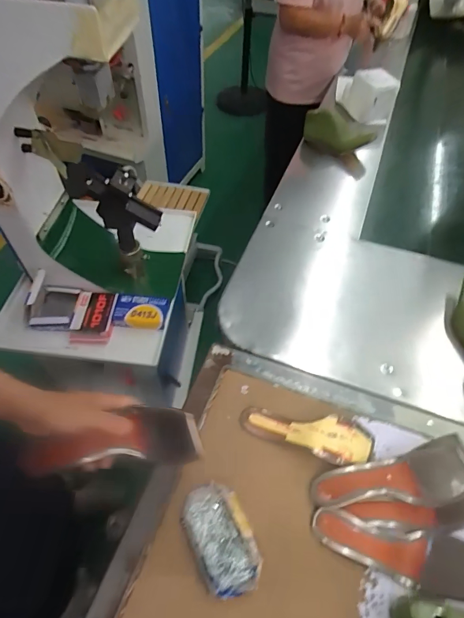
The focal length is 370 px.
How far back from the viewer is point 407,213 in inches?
40.90

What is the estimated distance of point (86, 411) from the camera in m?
0.41

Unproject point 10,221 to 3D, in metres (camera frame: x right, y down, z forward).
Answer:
(-0.407, -0.161, 0.677)

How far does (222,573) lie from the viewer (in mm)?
486

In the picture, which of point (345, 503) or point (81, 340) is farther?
point (81, 340)

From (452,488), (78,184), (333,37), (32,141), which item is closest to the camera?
(452,488)

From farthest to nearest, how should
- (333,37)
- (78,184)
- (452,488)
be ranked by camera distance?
(333,37), (78,184), (452,488)

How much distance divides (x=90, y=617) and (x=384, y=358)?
2.004ft

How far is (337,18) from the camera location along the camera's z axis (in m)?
1.15

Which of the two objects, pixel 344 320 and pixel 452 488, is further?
pixel 344 320

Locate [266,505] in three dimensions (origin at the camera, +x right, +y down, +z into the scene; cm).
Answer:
(5.6, 32.0, 60.0)

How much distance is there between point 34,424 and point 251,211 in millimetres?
1556

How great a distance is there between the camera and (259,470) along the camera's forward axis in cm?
61.7

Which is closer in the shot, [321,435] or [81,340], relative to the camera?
[321,435]

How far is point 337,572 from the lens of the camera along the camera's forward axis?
51.5 centimetres

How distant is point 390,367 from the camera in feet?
2.27

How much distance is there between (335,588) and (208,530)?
19.0 centimetres

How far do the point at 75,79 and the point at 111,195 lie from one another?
0.679 feet

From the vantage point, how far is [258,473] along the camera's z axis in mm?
617

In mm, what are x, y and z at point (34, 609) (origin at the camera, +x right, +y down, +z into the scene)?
(-410, 624, 766)

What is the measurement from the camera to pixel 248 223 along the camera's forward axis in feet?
5.92

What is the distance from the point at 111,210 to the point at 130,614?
2.242ft

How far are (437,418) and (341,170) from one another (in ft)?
2.60
